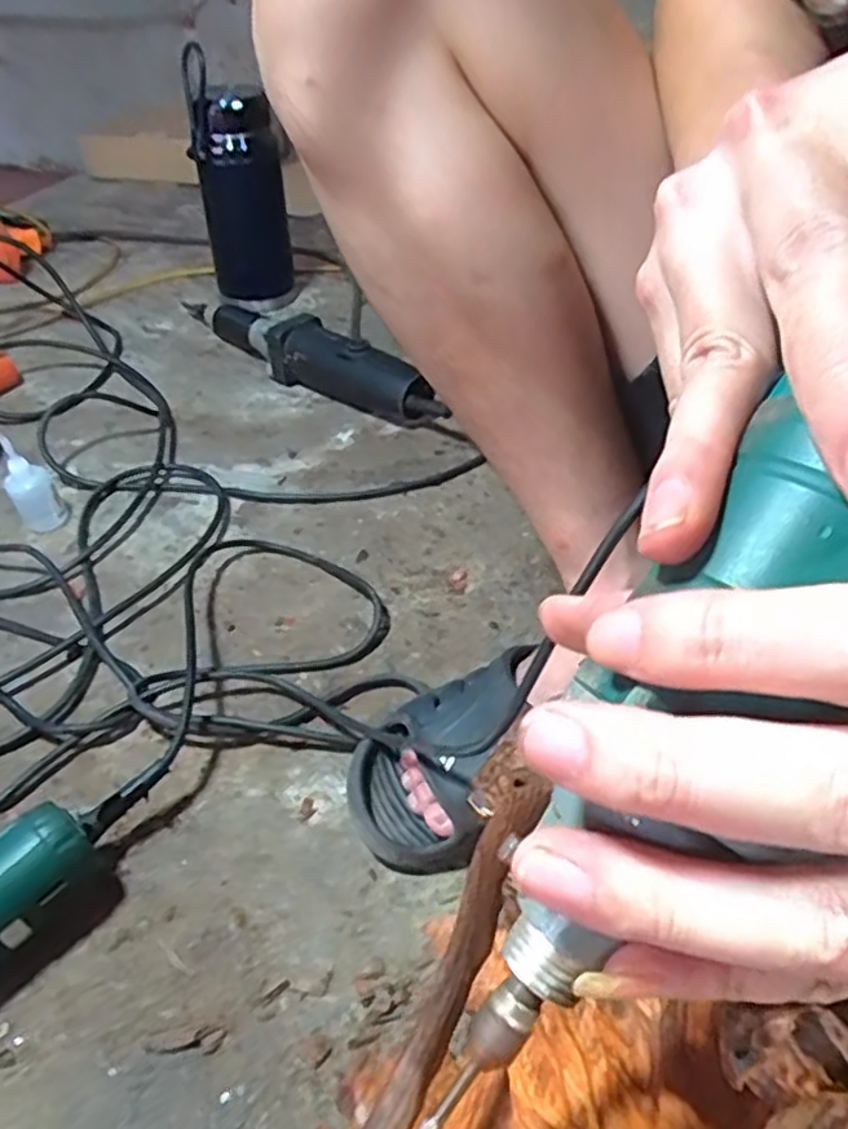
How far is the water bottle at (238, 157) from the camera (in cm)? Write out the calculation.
Edge pixels: (194, 41), (254, 304)
Real span: about 32.3 cm
Span in the image = sqrt((254 - 194)^2 + (304 - 41)^2) = 270 px
Focal length: about 790 px
Depth = focal length * real span / span in the image = 790 * 32.3 / 270 = 94.5 cm
